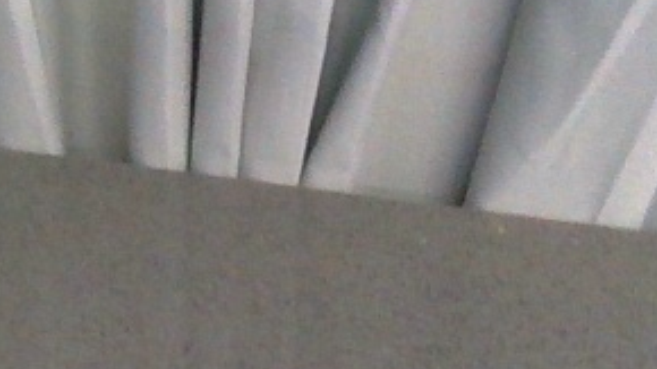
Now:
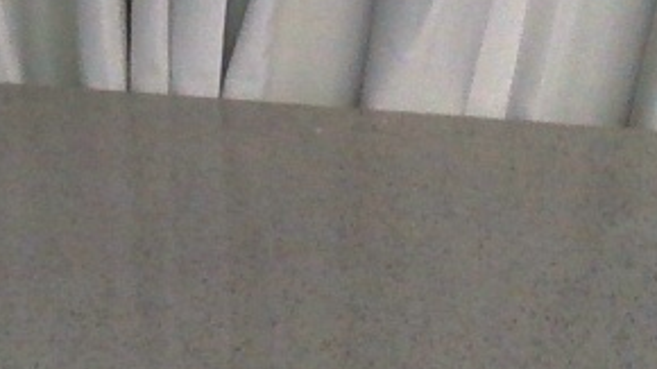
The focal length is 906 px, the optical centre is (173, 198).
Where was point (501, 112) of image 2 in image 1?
[639, 224]
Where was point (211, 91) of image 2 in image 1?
[290, 179]
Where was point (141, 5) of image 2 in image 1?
[211, 75]
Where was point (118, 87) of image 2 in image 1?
[177, 167]
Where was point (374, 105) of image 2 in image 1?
[488, 206]
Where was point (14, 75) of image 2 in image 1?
[53, 147]
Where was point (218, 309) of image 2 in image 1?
out of view
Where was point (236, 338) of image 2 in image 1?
out of view
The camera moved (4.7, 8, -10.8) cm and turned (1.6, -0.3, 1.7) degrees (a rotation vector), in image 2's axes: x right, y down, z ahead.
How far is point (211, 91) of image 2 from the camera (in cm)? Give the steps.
In image 1: (290, 179)
Lens distortion: small
With the camera's turn undone = (290, 179) rotated by (-1.6, 0.3, -1.7) degrees = (295, 201)
Disparity in y = 201 − 91 = 110 px
Pixels from centre = 201 − 198 = 3 px
Depth = (focal length × move down − pixels from centre × move ahead) ÷ disparity = (906 × 8 − 3 × (-10.8)) ÷ 110 = (7248 − (-32.4)) ÷ 110 = 7280.4 ÷ 110 = 66.2 cm
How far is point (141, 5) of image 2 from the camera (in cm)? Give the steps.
In image 1: (211, 75)
Lens distortion: small
With the camera's turn undone = (211, 75) rotated by (-1.6, 0.3, -1.7) degrees = (212, 100)
Disparity in y = 100 − 5 = 95 px
Pixels from centre = 100 − 198 = -98 px
Depth = (focal length × move down − pixels from centre × move ahead) ÷ disparity = (906 × 8 − (-98) × (-10.8)) ÷ 95 = (7248 − 1058.4) ÷ 95 = 6189.6 ÷ 95 = 65.2 cm
